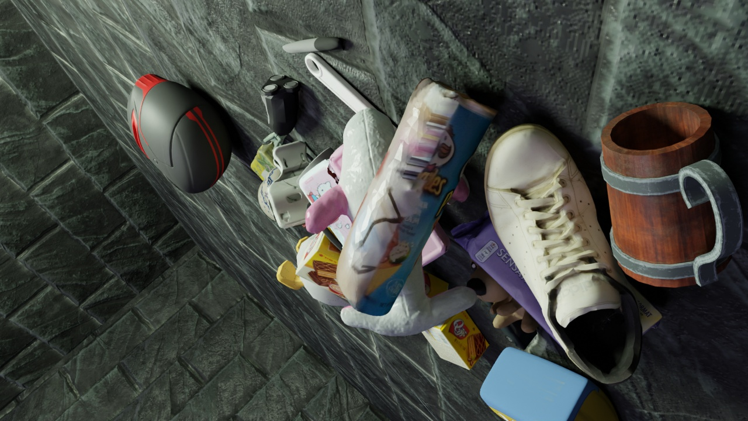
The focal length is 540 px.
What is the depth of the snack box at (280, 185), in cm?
107.3
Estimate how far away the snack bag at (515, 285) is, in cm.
54.4
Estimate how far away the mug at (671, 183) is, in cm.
36.9
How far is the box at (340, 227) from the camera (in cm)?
74.4
